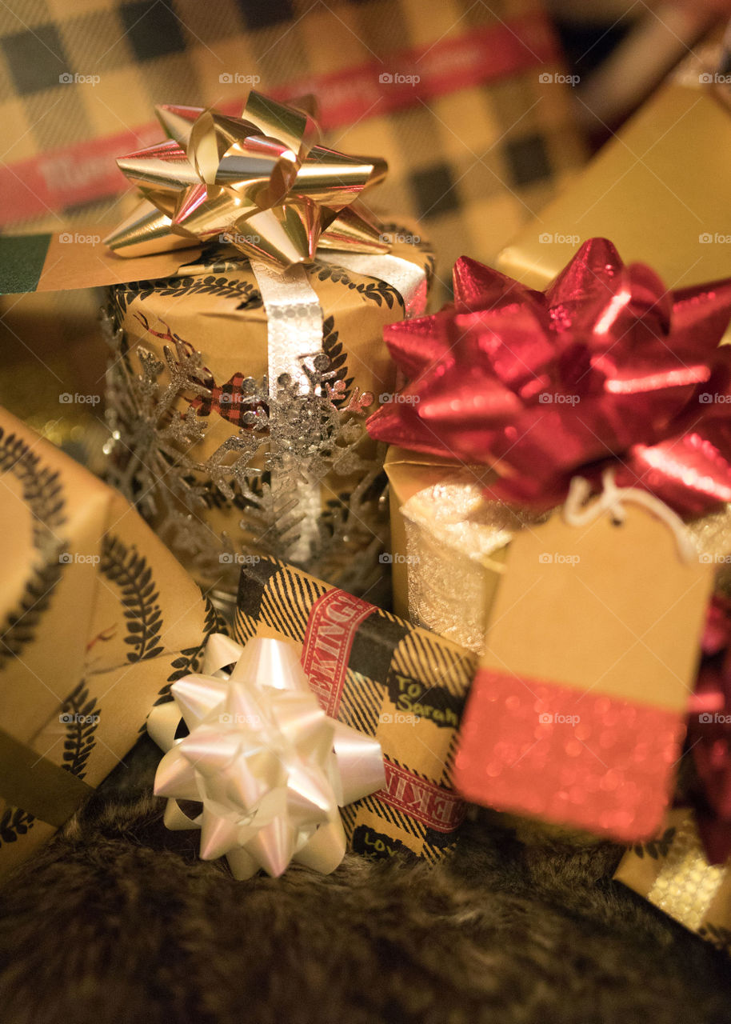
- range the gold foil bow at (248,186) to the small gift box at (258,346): 0.048 meters
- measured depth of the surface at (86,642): 0.272 meters
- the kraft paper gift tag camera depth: 0.256 meters
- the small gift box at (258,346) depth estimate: 0.291 meters
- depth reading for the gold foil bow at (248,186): 0.288 meters
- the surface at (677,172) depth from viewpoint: 0.323 meters
